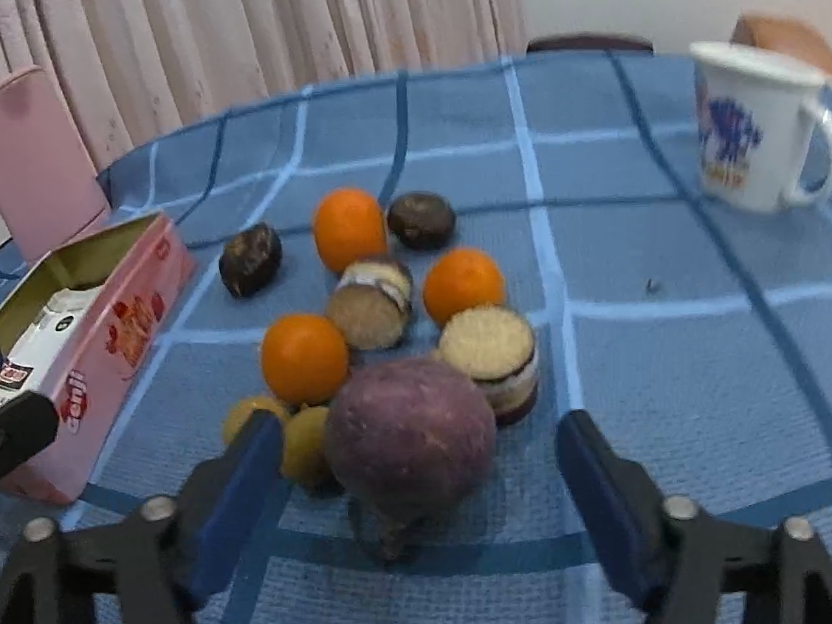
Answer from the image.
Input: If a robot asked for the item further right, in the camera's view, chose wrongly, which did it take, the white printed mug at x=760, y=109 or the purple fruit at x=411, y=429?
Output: the purple fruit
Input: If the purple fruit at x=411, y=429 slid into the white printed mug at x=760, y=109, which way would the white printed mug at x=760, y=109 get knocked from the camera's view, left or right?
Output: right
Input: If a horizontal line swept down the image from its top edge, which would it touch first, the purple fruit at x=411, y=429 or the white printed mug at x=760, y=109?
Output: the white printed mug
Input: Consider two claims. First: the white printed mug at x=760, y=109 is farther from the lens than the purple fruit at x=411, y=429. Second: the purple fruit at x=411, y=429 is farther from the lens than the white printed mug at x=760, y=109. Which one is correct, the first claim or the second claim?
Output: the first claim
